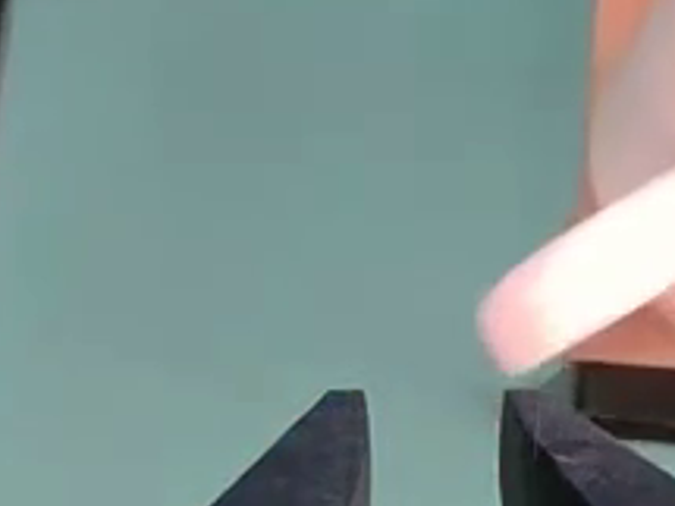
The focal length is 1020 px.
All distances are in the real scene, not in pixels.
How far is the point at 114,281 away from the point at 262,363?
2.58 inches

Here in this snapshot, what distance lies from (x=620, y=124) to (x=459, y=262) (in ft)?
0.646

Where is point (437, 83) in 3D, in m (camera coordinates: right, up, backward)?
(0.039, 0.065, -0.393)

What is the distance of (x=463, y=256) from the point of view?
0.382 metres

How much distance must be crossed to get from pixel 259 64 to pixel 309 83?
0.84 inches

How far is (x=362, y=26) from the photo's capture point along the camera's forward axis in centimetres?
40.0

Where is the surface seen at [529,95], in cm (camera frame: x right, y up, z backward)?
(7.3, 6.0, -38.9)

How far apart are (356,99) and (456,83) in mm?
39

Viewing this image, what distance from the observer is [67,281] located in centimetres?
39.3

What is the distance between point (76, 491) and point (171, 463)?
3.7 centimetres

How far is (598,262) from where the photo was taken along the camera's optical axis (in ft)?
0.516

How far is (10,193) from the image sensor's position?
1.316 feet

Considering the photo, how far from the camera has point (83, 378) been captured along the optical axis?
1.268 feet

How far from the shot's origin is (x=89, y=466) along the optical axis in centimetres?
38.1

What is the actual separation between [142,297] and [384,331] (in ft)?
0.305

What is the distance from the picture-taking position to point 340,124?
394 millimetres

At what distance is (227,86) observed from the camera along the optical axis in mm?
400

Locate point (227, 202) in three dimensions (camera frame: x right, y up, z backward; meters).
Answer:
(-0.042, 0.019, -0.393)
